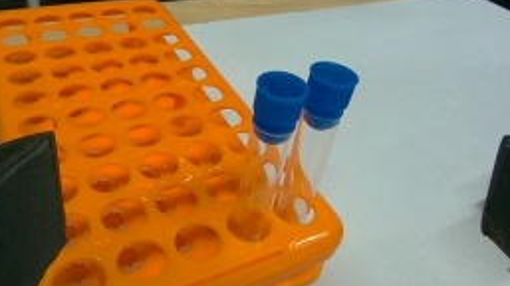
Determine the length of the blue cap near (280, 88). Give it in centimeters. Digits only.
2.2
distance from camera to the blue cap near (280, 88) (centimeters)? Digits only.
13.6
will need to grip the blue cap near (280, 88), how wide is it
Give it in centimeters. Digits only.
1.5
